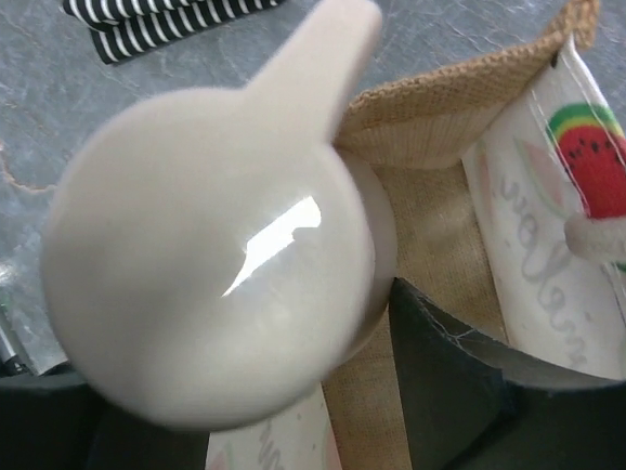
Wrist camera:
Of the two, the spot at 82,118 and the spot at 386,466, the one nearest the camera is the spot at 386,466.
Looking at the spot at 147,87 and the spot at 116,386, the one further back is the spot at 147,87.
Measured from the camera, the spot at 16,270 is 305 mm away.
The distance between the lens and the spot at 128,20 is 273 mm.
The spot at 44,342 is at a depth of 299 mm.
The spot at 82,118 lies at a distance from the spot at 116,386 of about 290 mm.
